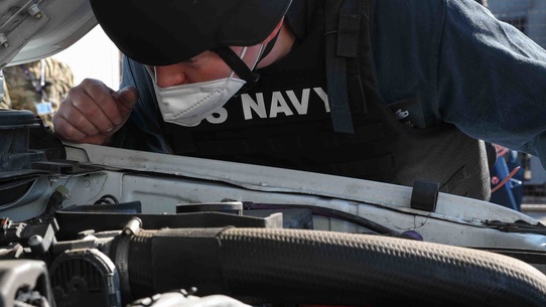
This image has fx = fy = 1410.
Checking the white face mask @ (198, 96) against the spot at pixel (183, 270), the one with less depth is the spot at pixel (183, 270).
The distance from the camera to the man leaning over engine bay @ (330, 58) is 1.84 metres.
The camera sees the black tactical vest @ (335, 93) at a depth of 1.85 metres.
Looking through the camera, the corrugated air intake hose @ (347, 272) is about 1.28 metres away.
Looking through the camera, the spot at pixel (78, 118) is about 1.86 metres away.
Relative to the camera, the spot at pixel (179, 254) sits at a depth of 1.31 metres.
